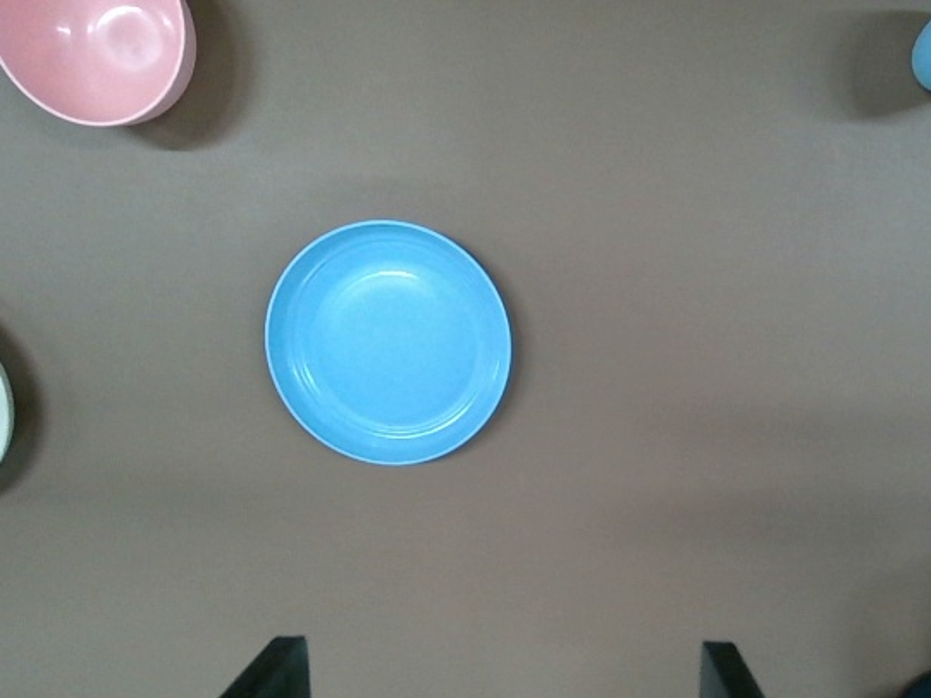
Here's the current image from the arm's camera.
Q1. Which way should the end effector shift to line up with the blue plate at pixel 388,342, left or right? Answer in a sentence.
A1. To center on the blue plate at pixel 388,342, the arm must translate left.

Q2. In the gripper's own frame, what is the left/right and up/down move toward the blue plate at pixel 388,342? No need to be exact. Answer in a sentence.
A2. It's 12 centimetres left and 7 centimetres up in the gripper's frame.

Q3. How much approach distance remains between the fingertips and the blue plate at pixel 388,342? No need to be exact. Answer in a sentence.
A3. To be level with the blue plate at pixel 388,342, the gripper must still advance 40 centimetres.

